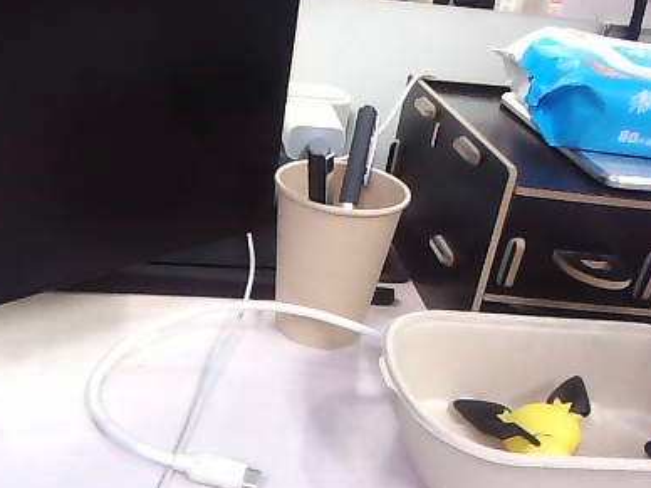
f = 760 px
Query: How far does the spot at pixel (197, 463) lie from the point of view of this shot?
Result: 0.334 m
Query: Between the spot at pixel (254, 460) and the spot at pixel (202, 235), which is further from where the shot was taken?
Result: The spot at pixel (202, 235)
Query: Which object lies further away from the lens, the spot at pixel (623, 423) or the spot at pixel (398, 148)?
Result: The spot at pixel (398, 148)
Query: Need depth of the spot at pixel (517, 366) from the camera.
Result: 0.420 m
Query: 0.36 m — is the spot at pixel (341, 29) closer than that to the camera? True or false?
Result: False
